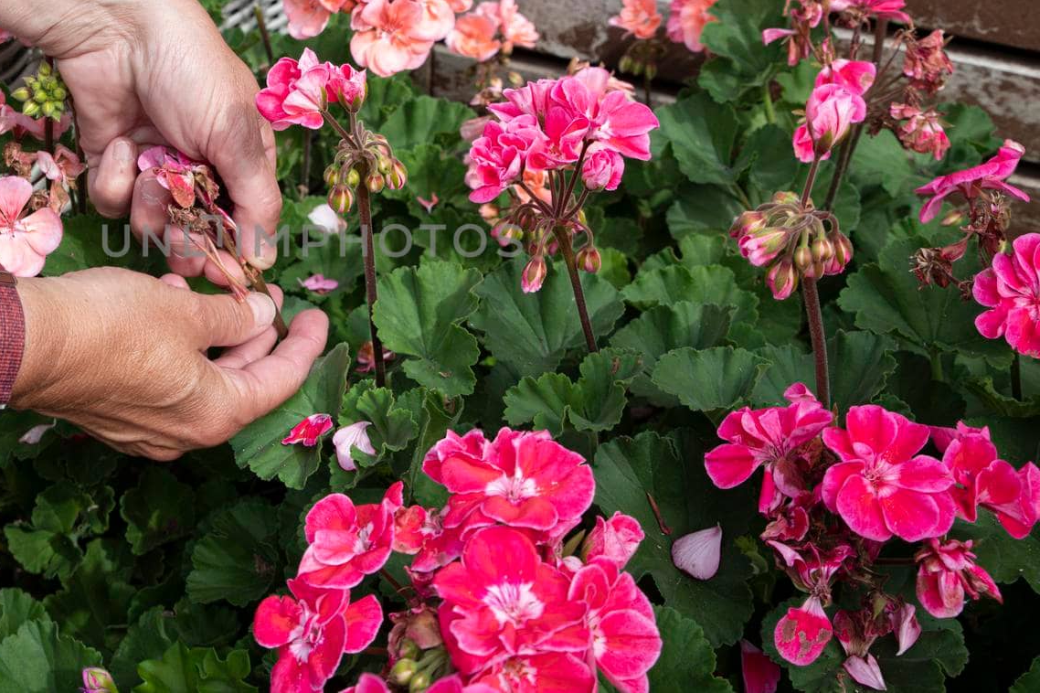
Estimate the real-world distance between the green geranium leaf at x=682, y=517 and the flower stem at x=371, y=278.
A string stretched from the green geranium leaf at x=682, y=517 to the flower stem at x=371, y=278 would measure 15.5 cm.

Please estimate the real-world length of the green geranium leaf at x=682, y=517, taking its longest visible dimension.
At full length, the green geranium leaf at x=682, y=517 measures close to 8.3 cm.

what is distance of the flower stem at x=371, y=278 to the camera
The distance between the camera and the flower stem at x=371, y=278 comes out to 64.6 cm.

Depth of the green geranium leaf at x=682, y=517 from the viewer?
The green geranium leaf at x=682, y=517 lies at roughly 57.8 cm from the camera.

